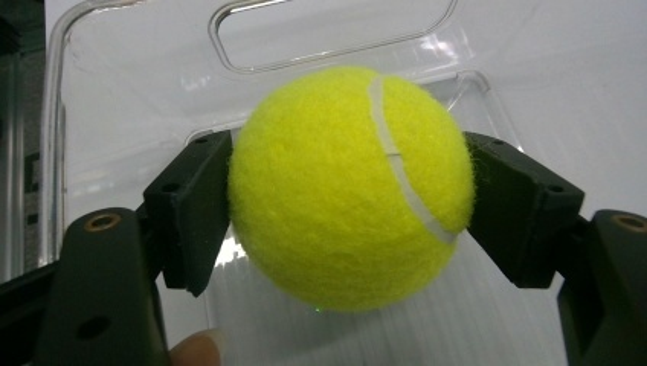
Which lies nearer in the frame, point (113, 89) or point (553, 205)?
point (553, 205)

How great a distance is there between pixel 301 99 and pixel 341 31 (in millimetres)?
126

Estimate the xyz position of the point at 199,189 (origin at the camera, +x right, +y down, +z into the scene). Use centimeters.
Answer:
(-2.9, 0.2, 7.8)

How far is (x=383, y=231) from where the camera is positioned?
6.3 centimetres

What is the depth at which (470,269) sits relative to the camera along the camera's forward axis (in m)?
0.135

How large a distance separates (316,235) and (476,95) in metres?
0.135

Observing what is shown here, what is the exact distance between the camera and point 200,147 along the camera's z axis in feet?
0.301

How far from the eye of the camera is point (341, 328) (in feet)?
0.420

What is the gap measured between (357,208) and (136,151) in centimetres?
13.5

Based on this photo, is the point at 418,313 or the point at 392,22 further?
the point at 392,22

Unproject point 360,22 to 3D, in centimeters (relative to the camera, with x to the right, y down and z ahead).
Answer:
(2.0, -8.7, 17.8)

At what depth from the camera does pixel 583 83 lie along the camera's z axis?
6.44 inches

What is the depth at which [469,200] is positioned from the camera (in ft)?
0.252

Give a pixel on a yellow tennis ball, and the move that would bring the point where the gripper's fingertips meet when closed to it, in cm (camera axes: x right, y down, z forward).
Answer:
(350, 186), offset (0.0, 0.5, -4.6)

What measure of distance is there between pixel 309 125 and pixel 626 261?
0.064m

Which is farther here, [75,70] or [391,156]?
[75,70]

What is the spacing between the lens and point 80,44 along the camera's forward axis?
0.180 metres

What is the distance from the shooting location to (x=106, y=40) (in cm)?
18.0
